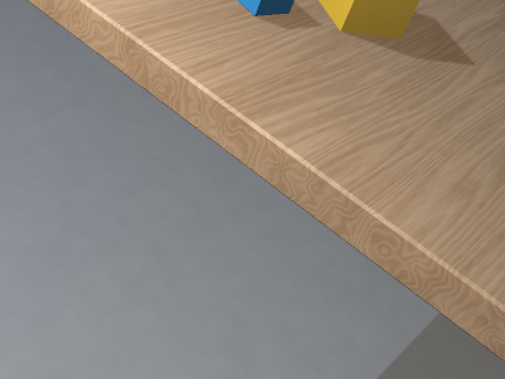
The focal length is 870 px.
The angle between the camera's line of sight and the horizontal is 36°.
